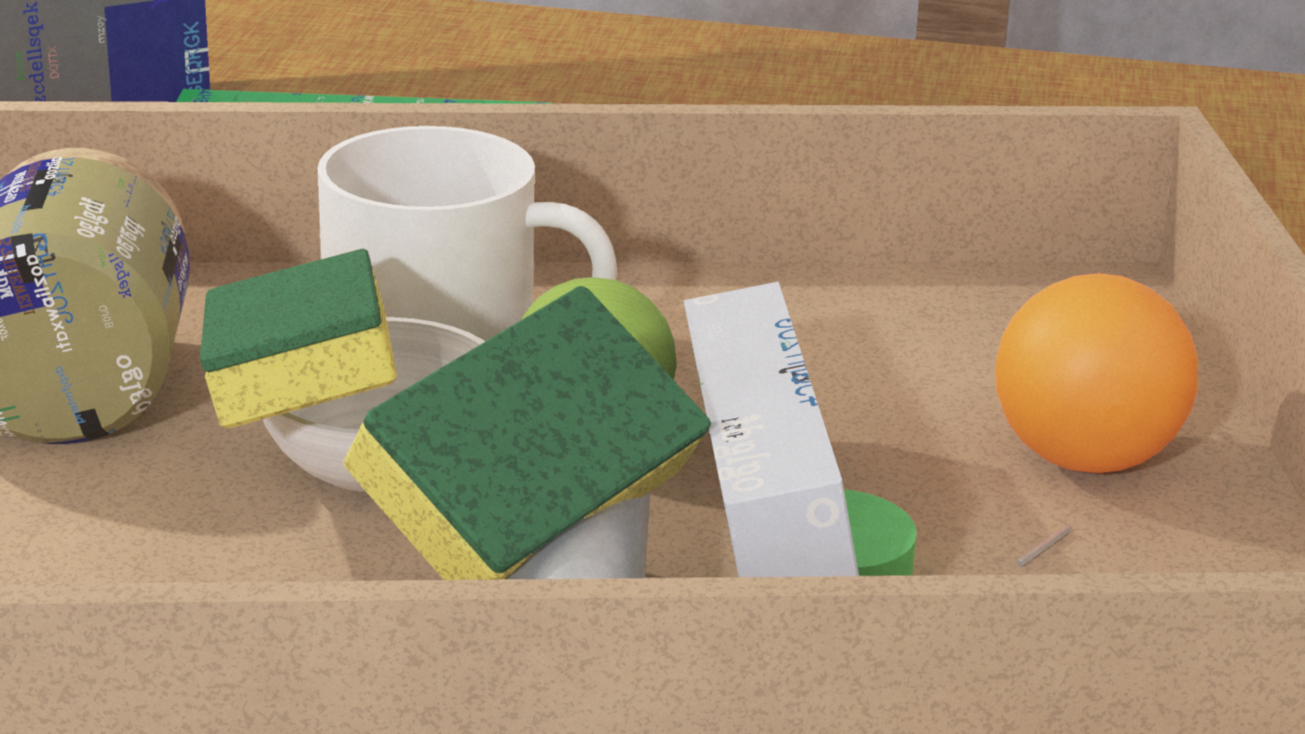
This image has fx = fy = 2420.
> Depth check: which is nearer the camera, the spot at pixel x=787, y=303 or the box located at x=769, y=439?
The box located at x=769, y=439
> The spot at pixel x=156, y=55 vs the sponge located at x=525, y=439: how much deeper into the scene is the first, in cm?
About 43.7 cm
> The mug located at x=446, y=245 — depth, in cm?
About 94.8 cm
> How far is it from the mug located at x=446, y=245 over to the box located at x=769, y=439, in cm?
About 20.5 cm
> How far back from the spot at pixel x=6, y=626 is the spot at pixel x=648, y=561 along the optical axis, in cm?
About 16.3 cm
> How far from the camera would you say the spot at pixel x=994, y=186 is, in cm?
About 109.1 cm
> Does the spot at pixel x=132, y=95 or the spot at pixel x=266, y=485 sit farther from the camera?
The spot at pixel x=132, y=95
